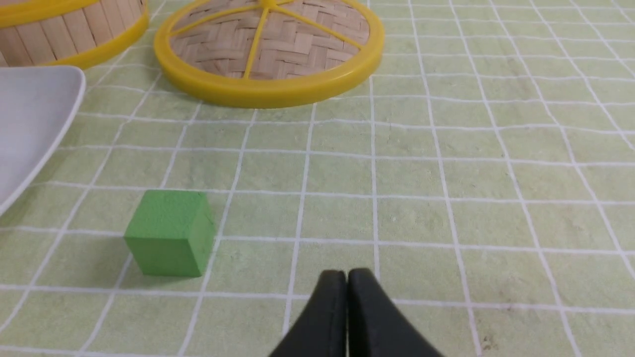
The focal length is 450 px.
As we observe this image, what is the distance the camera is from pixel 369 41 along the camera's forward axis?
16.63 inches

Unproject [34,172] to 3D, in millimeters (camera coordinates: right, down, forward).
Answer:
(-187, -9, 290)

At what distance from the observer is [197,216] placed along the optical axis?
0.24 m

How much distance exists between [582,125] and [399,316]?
336mm

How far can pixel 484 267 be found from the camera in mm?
261

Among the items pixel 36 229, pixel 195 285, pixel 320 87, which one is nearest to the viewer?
pixel 195 285

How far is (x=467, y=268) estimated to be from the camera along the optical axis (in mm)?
260

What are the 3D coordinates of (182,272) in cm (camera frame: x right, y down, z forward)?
(-8.1, 4.8, 25.2)

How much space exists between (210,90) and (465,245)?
0.781 ft

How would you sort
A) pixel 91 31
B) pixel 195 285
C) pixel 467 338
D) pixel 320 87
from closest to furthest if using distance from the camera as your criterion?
pixel 467 338 → pixel 195 285 → pixel 320 87 → pixel 91 31

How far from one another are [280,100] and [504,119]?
0.18m

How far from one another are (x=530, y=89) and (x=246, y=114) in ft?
0.81

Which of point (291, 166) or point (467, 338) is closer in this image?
point (467, 338)

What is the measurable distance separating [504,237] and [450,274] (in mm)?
47

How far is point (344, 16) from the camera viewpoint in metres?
0.45

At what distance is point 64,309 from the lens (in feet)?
0.79

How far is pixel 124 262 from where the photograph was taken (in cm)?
26.3

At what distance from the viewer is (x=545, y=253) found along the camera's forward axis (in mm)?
268

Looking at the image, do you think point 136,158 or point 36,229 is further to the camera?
point 136,158

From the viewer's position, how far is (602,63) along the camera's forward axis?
1.404 ft

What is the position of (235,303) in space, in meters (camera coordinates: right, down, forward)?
(-0.049, 0.063, 0.243)

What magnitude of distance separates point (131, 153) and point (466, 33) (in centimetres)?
34.9
